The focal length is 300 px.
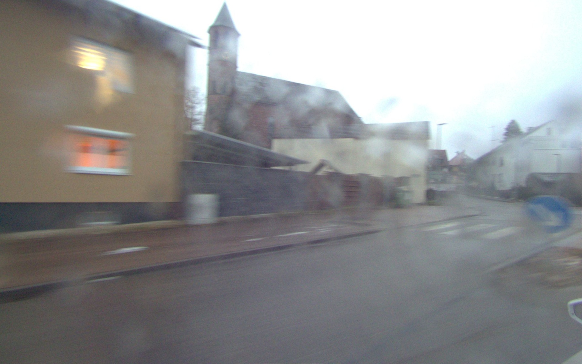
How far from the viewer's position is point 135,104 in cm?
956

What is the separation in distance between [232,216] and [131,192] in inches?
137

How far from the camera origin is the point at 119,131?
9233mm

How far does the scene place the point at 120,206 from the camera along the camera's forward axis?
367 inches

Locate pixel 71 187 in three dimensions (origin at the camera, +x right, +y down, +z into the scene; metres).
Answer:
(-6.25, 0.09, 8.41)

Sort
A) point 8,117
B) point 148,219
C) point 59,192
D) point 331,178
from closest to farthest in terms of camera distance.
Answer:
point 8,117
point 59,192
point 148,219
point 331,178

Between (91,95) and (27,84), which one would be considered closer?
(27,84)

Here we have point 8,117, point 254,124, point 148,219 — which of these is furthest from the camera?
point 254,124

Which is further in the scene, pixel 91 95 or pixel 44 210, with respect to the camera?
pixel 91 95

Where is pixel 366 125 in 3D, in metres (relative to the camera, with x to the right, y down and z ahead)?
(6.88, -5.28, 28.14)

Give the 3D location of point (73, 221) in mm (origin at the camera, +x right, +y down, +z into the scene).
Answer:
(-6212, 1025, 8441)

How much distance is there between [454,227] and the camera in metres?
9.92

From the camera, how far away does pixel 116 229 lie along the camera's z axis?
878cm

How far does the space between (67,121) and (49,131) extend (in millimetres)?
505

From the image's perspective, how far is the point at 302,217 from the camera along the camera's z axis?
38.1ft

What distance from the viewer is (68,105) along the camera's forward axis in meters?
8.33

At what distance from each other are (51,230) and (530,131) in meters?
48.7

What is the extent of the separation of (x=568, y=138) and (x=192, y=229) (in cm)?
4363

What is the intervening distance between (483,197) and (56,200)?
33.8 ft

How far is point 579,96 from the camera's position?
440 centimetres

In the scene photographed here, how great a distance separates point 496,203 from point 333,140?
22.6 metres

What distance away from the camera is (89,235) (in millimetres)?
8434

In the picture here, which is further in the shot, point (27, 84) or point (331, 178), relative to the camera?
point (331, 178)
